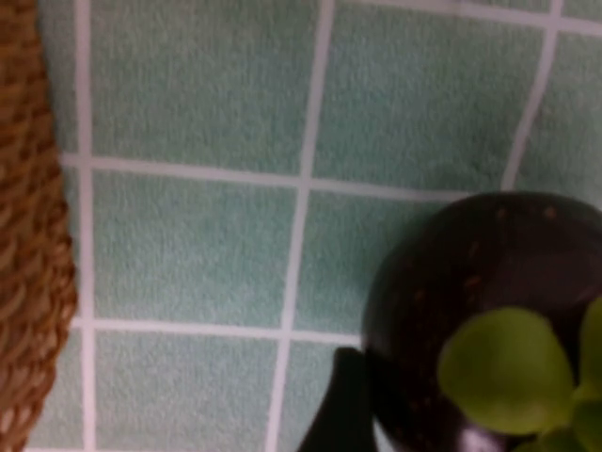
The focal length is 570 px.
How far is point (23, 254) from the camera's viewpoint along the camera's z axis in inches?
3.97

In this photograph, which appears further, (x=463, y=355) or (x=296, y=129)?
(x=296, y=129)

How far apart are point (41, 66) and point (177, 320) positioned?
0.064 meters

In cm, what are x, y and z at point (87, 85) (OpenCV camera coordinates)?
(-4.3, -3.1, 11.8)

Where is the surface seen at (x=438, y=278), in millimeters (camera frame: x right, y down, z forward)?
(24, 7, 99)

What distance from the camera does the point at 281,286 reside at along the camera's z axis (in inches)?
5.47

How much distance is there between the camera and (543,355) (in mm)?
88

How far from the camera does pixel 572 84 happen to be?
0.127 metres

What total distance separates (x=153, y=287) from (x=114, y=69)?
0.164 feet

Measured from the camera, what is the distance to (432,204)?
0.134 metres

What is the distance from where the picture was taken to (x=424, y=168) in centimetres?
13.1

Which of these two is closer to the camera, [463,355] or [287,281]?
[463,355]

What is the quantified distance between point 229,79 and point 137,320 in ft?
0.202

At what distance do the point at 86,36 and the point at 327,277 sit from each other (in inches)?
2.93

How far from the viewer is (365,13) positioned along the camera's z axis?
0.118 metres

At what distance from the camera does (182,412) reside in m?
0.150

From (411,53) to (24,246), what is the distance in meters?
0.085

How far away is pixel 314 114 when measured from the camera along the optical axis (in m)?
0.124

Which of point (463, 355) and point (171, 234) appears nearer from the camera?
point (463, 355)

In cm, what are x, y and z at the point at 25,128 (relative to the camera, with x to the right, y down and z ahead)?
(-4.8, -1.9, 10.2)

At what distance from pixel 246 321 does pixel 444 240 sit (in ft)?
0.193
